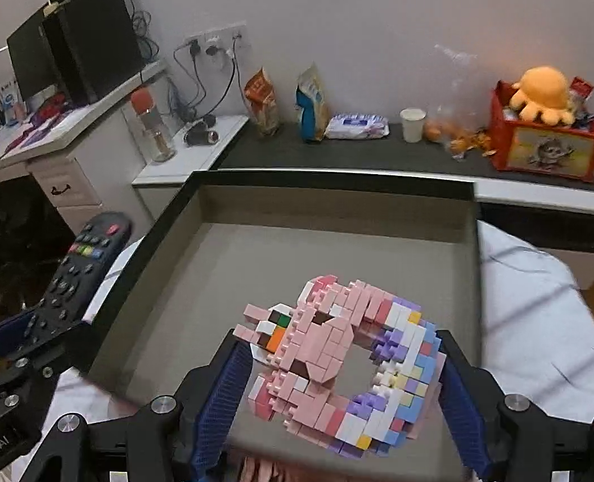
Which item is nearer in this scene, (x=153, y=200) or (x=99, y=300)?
(x=99, y=300)

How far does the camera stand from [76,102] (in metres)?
0.923

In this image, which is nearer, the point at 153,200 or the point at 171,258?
the point at 171,258

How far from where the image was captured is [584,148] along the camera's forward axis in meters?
0.660

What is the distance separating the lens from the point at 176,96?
121.0cm

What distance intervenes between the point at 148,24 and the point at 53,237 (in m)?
1.217

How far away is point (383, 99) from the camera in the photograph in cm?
101.3

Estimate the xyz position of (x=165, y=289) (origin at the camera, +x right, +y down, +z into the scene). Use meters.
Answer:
(-0.129, 0.046, 0.319)

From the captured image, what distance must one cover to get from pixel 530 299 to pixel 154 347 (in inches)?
12.60

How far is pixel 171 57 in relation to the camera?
3.613 ft

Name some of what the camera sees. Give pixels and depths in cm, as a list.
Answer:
- dark low cabinet (400, 151): 94.1 cm
- red toy crate (547, 140): 70.2 cm
- remote (80, 269): 16.1 cm

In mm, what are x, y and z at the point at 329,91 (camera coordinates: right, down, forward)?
(97, -485, 1053)

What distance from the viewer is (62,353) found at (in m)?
0.127

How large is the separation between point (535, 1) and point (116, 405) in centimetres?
118.7

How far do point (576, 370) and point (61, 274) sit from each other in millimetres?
346

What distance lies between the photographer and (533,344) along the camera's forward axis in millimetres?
206

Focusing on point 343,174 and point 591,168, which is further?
point 591,168

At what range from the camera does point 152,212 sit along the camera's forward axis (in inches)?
45.55
